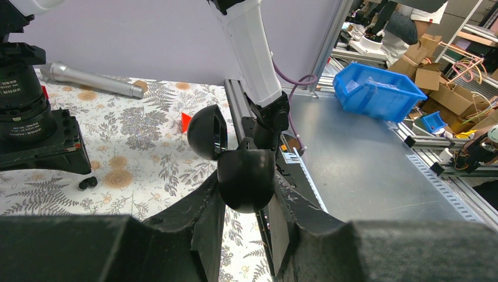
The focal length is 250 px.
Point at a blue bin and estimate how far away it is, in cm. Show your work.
Location: (369, 96)
Opposite edges: (333, 82), (416, 102)
Size in the image = sqrt((416 - 333)^2 + (102 - 82)^2) = 85 px
True size: about 26.3 cm
Distance from the camera = focal length * true size / size in the image = 250 * 26.3 / 85 = 77.4 cm
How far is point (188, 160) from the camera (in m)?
0.509
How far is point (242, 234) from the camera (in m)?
0.411
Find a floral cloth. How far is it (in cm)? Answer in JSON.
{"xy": [149, 170], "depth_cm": 46.9}
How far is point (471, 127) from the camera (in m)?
2.727
